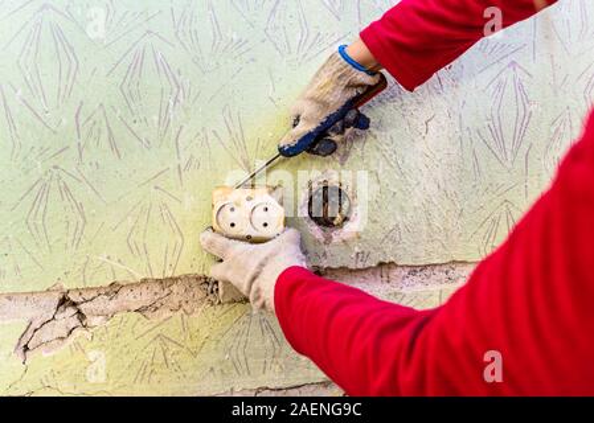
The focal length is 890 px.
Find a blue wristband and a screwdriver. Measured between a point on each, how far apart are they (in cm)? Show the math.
Blue wristband: at (353, 61), depth ≈ 103.6 cm
Screwdriver: at (322, 130), depth ≈ 105.9 cm
Difference in the image plane ≈ 8.7 cm
Depth difference = 105.9 - 103.6 = 2.3 cm
Distance = √(difference in the image plane² + depth difference²) = √(8.7² + 2.3²) = 9.0 cm
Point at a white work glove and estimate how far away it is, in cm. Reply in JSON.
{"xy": [254, 263], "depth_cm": 100.9}
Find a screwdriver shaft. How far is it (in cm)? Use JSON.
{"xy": [257, 171], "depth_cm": 108.7}
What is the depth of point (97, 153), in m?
1.050
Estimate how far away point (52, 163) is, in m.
1.042
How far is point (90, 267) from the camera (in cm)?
106.3
